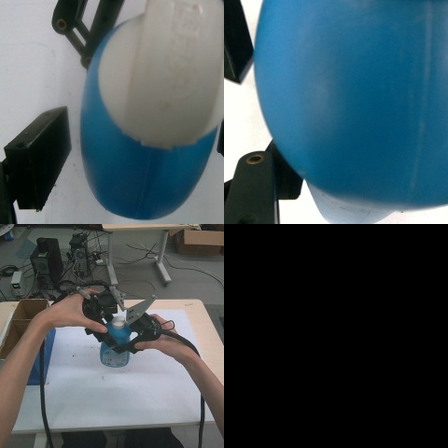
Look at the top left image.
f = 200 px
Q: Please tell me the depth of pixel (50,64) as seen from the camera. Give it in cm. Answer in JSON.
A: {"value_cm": 34.1}
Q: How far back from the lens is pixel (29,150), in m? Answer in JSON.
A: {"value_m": 0.069}
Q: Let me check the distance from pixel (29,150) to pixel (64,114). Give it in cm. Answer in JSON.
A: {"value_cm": 3.0}
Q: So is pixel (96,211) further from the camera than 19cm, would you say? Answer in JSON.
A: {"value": true}
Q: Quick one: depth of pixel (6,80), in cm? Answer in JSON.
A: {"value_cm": 34.4}
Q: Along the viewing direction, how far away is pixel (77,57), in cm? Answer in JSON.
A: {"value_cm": 33.9}
